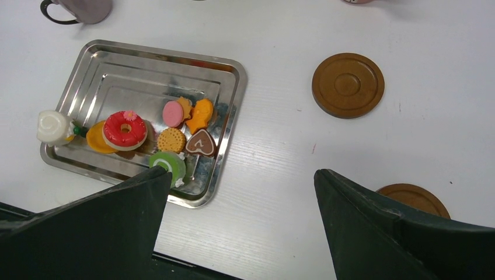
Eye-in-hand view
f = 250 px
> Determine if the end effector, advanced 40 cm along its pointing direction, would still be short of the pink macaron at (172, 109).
Nope.
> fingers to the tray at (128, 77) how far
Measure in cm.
41.8 cm.
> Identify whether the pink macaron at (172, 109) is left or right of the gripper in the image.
Left.
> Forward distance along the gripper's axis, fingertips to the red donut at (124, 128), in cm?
20.3 cm.
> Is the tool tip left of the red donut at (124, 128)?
Nope.
